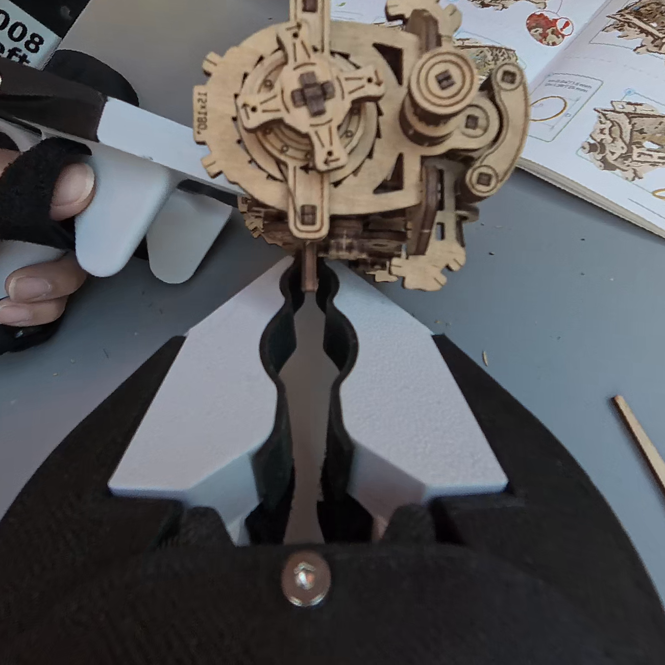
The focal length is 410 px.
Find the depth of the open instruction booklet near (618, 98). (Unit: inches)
Close to 7.2 in.

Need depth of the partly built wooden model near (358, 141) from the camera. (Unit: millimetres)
Approximately 83 mm.

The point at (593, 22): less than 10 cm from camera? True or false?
False.

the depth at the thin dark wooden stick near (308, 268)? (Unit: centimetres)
10.7 cm or so.

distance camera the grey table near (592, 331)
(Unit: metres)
0.158 m, roughly.

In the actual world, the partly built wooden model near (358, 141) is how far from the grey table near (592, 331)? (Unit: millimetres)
About 123 mm apart.

